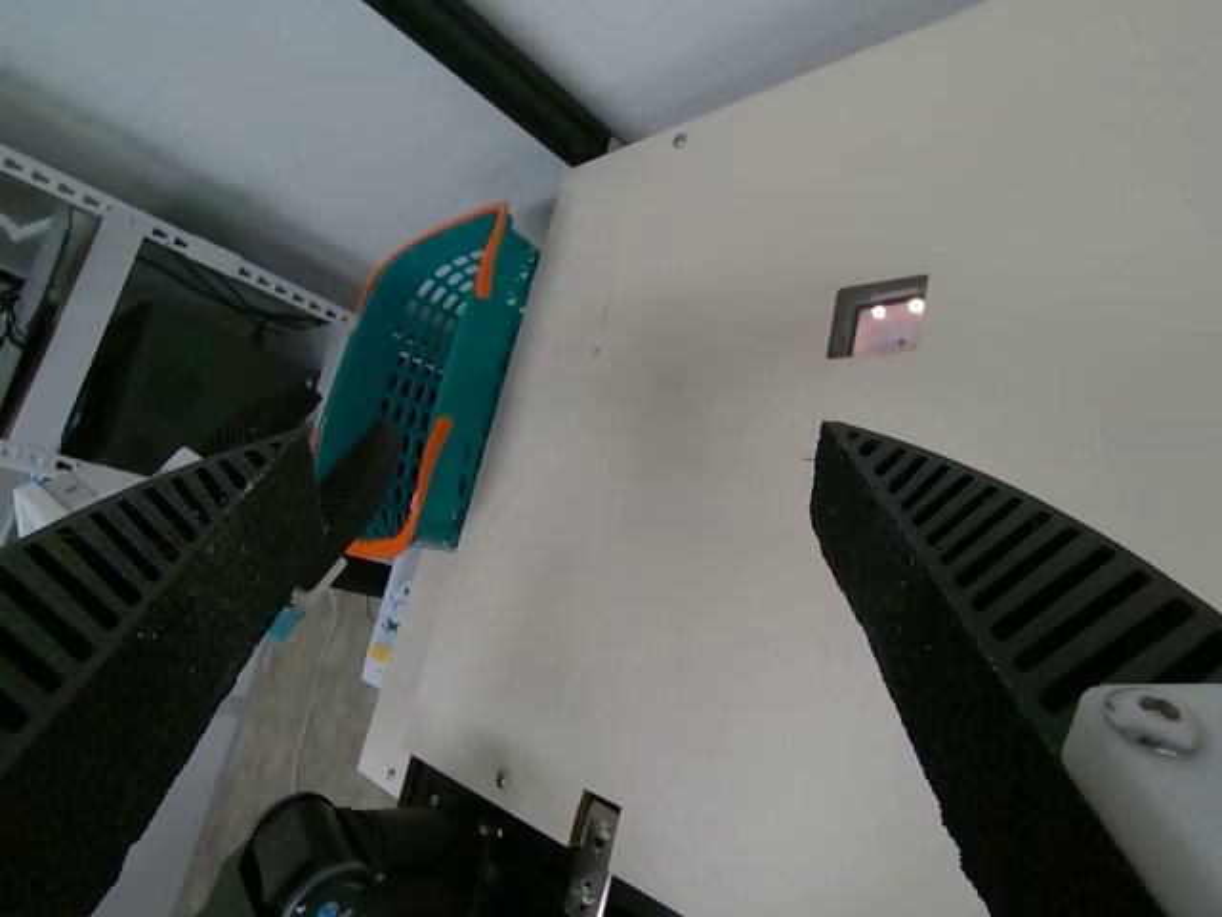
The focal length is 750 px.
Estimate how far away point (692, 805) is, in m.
0.46
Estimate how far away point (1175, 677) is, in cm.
6.6
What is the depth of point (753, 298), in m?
0.55
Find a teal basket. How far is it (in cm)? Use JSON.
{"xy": [430, 344], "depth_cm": 95.9}
